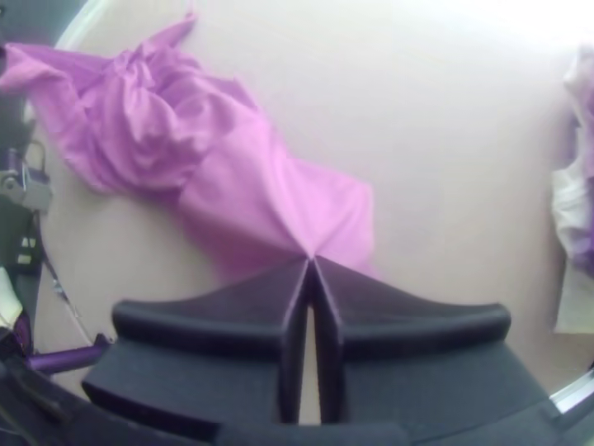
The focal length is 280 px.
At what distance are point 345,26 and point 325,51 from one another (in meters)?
0.044

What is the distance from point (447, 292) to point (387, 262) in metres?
0.059

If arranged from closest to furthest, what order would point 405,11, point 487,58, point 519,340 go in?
point 519,340, point 487,58, point 405,11

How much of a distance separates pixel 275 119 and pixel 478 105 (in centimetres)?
20.0

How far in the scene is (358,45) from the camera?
0.250 metres

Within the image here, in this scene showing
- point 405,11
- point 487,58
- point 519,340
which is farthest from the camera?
point 405,11

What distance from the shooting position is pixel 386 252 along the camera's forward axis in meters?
0.226

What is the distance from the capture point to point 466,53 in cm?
21.6

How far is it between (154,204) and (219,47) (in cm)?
21.2

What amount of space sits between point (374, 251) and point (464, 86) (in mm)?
182

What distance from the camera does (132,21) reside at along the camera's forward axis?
1.279 ft

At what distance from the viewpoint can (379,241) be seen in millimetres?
228

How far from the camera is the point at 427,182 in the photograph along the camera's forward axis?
22.0 cm

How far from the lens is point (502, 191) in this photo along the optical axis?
0.654 feet

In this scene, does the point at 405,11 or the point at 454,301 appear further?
the point at 405,11

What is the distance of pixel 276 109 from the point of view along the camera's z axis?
0.267 metres

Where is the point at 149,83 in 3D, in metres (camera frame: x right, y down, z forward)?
(-0.190, -0.169, 0.290)

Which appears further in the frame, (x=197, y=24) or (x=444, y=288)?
(x=197, y=24)

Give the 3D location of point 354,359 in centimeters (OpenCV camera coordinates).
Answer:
(0.8, 2.1, 4.0)

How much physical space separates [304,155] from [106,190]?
279 millimetres

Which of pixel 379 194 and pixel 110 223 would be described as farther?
pixel 110 223

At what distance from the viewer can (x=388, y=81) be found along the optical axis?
0.238 metres

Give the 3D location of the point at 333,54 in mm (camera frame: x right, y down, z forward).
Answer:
(37, -174, 257)
